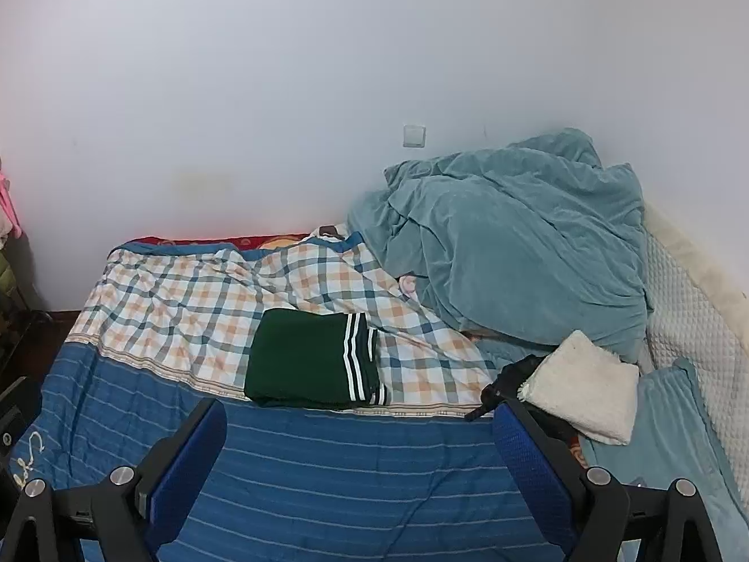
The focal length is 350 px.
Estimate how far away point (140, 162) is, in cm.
124.0
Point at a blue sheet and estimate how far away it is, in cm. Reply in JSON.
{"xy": [331, 533], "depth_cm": 66.8}
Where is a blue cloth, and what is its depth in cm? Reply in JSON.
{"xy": [524, 240], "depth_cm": 99.7}
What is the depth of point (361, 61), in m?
1.103
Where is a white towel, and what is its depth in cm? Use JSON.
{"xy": [581, 384], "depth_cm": 81.7}
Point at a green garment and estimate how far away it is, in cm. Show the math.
Pixel: (309, 360)
Edge pixels: (249, 355), (375, 362)
Span in pixels = √((375 - 249)² + (362 - 355)²) = 126 px
Actual span ≈ 38.4 cm
Depth = focal length · actual span / span in pixels = 350 · 38.4 / 126 = 106.7 cm
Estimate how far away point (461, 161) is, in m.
1.225
